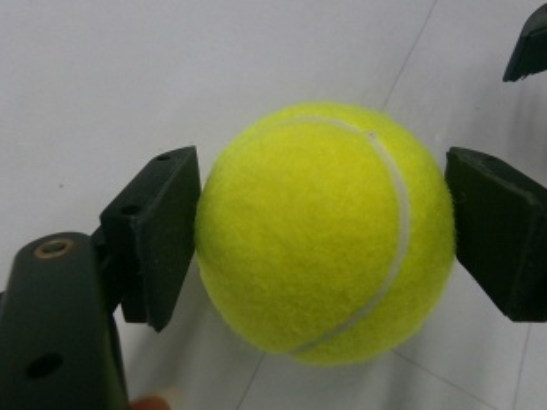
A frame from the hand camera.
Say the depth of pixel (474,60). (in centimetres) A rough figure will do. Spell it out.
Nineteen centimetres.
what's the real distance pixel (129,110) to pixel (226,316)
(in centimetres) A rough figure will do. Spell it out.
Nine centimetres.
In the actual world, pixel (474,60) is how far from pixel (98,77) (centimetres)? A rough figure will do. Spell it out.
Eighteen centimetres.
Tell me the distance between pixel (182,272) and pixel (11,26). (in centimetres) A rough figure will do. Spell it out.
Eleven centimetres.
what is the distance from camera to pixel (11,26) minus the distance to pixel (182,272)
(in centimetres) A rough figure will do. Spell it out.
Four centimetres.
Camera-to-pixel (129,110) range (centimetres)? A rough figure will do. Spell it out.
Fourteen centimetres.
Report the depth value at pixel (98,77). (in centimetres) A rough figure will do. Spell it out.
Fourteen centimetres.
